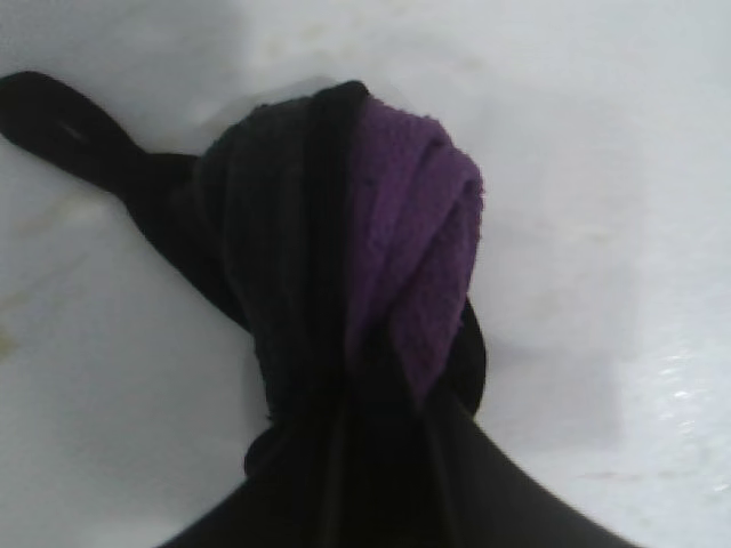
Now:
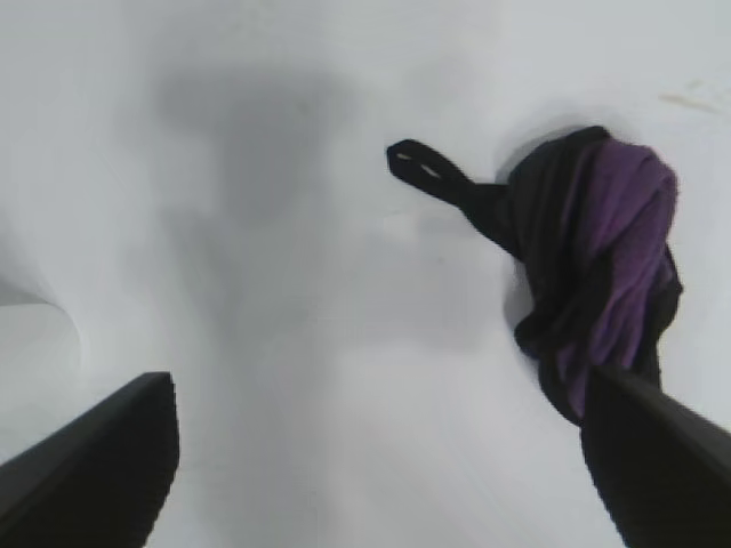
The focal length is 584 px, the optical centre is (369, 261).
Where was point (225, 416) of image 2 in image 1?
out of view
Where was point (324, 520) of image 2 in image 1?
out of view
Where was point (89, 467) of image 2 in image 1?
on the gripper
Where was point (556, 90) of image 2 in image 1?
out of view
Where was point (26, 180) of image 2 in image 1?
out of view
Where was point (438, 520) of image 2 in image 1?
out of view
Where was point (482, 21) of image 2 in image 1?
out of view
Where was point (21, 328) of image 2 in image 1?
out of view
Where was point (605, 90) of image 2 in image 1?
out of view
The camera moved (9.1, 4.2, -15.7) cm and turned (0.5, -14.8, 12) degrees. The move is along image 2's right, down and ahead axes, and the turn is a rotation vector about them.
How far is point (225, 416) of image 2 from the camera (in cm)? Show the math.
Match in image 1: out of view, so can't triangulate
Estimated depth ≈ 30.8 cm
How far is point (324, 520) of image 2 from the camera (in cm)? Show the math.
Match in image 1: out of view, so can't triangulate
Estimated depth ≈ 29.2 cm
